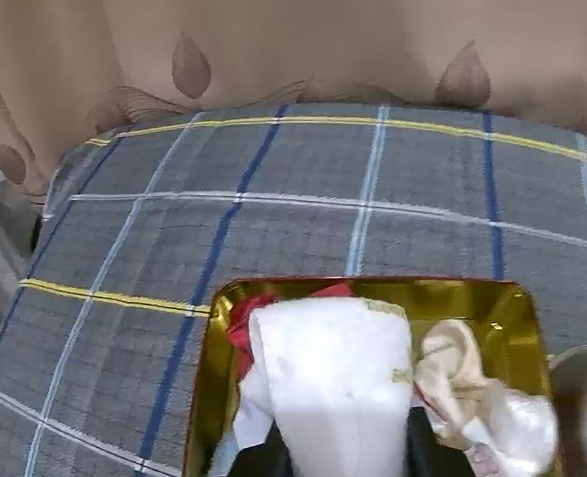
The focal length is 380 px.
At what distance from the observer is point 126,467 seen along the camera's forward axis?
18.7cm

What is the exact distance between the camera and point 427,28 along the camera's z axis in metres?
0.284

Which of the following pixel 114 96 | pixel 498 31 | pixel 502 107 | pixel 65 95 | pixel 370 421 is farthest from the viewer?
pixel 114 96

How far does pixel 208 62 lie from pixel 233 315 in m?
0.302

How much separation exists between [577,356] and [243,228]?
0.260 metres

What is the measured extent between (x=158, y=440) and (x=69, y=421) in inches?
3.26

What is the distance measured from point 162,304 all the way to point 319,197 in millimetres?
147

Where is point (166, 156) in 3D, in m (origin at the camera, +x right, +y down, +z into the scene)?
(-0.135, -0.091, 0.378)

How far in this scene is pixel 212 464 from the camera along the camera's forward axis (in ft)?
0.532

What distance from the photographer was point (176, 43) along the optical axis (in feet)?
1.194

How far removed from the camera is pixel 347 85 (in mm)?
360

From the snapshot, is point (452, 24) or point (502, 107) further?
point (502, 107)

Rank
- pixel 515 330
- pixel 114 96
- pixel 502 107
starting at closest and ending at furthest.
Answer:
pixel 515 330, pixel 502 107, pixel 114 96

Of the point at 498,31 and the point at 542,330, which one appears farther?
the point at 498,31

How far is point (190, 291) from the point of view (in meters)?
0.264

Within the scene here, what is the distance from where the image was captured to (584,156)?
0.290m

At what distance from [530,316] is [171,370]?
0.728 feet

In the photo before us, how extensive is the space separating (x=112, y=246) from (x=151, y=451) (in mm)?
186

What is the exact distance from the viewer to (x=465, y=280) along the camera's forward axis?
0.605 ft

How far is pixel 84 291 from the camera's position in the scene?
11.24 inches

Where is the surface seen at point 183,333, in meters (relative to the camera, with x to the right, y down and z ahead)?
(-0.077, 0.062, 0.243)

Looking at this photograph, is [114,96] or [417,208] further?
[114,96]

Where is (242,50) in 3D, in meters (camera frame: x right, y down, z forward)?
(-0.059, -0.200, 0.356)
